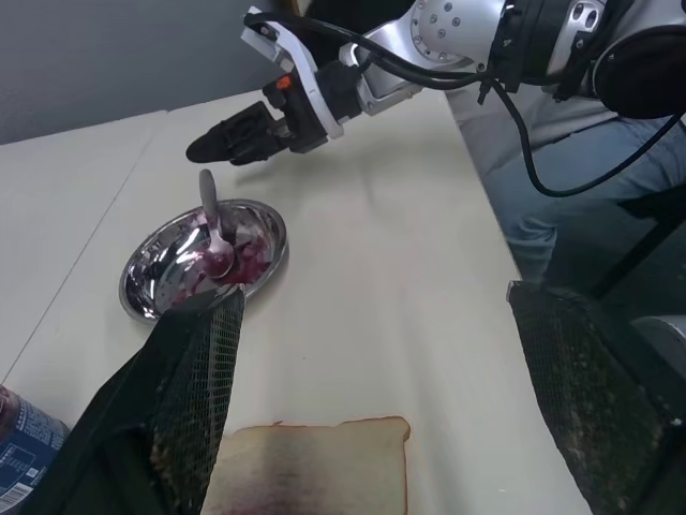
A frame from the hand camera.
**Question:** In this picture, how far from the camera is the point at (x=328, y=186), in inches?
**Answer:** approximately 15.9 inches

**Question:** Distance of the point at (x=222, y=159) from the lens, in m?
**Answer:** approximately 0.373 metres

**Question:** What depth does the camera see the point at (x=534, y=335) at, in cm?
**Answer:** approximately 9.1 centimetres

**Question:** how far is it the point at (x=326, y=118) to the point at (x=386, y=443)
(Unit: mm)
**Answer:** approximately 238 millimetres

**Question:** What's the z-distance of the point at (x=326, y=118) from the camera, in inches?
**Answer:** approximately 13.0 inches

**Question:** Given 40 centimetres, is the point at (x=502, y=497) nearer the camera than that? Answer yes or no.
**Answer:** yes

